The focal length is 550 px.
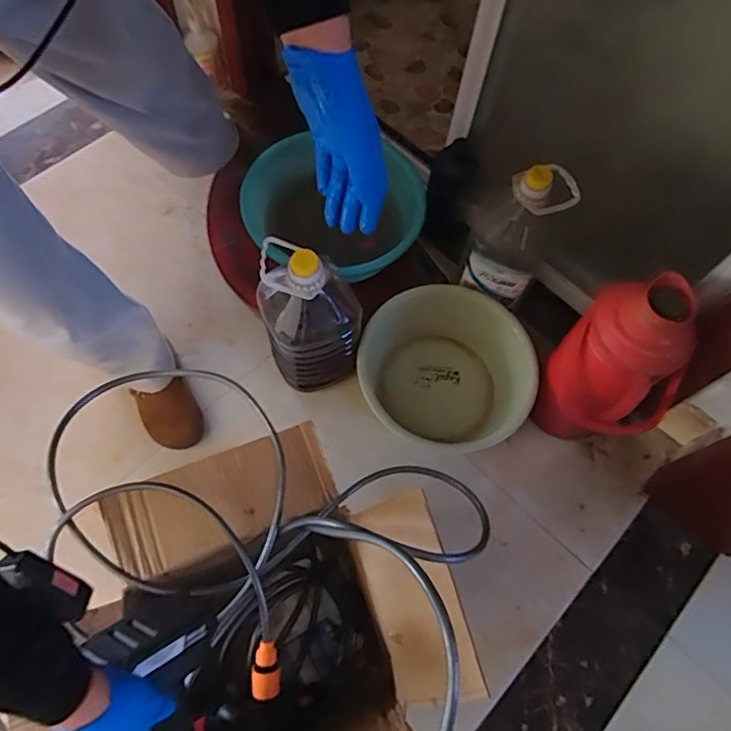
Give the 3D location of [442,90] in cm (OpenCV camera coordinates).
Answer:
(19.4, -69.0, 138.9)

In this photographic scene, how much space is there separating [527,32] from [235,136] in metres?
0.601

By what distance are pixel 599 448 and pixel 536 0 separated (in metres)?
0.744

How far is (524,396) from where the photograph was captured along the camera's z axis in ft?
3.128

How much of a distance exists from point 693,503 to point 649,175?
0.571 meters

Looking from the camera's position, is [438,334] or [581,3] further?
[438,334]

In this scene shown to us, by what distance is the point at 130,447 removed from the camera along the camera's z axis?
1.006 m

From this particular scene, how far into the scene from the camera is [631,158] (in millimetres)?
884

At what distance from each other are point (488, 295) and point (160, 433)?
636mm

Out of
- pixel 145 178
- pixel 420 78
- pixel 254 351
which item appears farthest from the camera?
pixel 420 78

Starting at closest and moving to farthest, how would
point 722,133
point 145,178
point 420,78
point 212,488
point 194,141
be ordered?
point 212,488 → point 722,133 → point 194,141 → point 145,178 → point 420,78

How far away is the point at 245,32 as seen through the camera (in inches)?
47.55

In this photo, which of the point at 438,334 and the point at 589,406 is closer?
the point at 589,406

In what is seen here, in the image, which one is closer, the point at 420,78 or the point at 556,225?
the point at 556,225

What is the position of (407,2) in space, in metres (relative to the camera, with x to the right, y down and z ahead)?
(0.118, -1.015, 1.550)

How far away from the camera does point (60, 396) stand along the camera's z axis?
1.021 metres

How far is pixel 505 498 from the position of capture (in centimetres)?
98.8

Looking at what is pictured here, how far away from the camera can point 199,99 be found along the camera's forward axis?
92.3cm

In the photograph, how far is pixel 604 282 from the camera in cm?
101.1

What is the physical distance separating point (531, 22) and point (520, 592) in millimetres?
895

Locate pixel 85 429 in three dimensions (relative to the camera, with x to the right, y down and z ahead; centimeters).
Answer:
(-50.9, 11.6, 100.7)

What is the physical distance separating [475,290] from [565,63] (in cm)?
37.6

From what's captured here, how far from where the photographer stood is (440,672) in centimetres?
61.4
